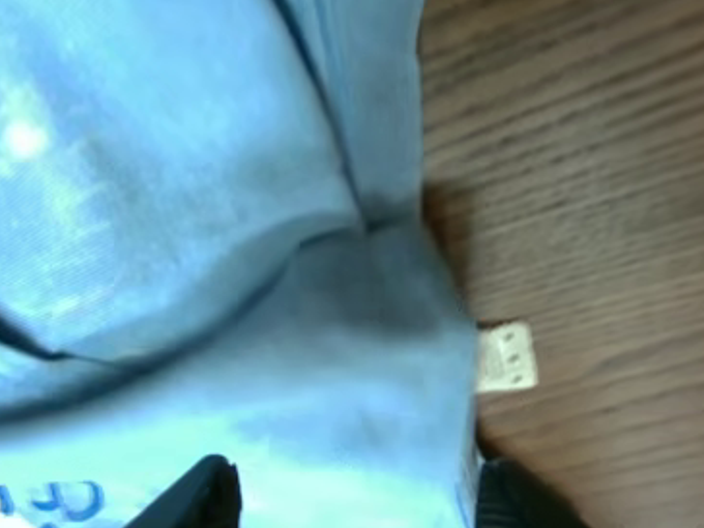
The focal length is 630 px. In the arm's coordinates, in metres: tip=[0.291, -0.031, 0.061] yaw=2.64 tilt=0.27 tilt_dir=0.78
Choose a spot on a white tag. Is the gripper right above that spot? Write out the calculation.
White tag: pixel (505, 341)
Where the gripper would land: (379, 236)
Offset right in the image ≈ 0.035 m
Offset up in the image ≈ -0.037 m
Image right, in the arm's axes = (cos(yaw), sin(yaw)) = (cos(2.64), sin(2.64)) = (-0.877, 0.481)
Image up, in the arm's axes = (-sin(yaw), cos(yaw)) = (-0.481, -0.877)
Move = offset right × image right + offset up × image up = 0.035 × (-0.877, 0.481) + (-0.037) × (-0.481, -0.877) = (-0.013, 0.049) m
New position = tip + move = (0.291, -0.031) + (-0.013, 0.049) = (0.278, 0.018) m
Distance to move = √((-0.013)² + 0.049²) = 0.051 m
Lined up (within 0.02 m)? 0.051 ≥ 0.02, so no
